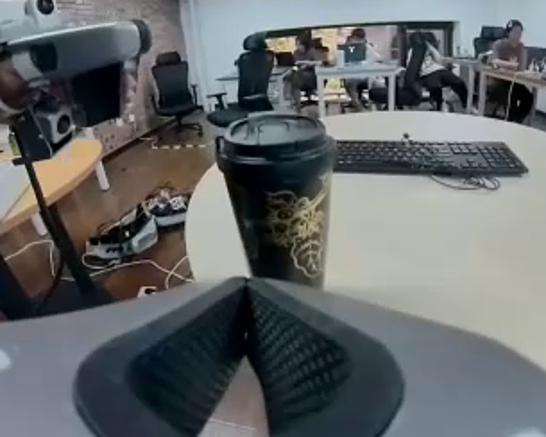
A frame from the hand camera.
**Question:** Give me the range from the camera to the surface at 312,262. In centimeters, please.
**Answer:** I'd estimate 21.7 centimeters.

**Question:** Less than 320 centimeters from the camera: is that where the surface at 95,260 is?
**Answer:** yes

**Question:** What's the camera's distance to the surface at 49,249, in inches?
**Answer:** Around 60.0 inches.

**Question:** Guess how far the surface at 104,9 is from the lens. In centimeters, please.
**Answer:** 223.6 centimeters, roughly.

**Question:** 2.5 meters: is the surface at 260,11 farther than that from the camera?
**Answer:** yes

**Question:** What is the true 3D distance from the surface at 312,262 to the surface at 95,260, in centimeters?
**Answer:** About 164.5 centimeters apart.

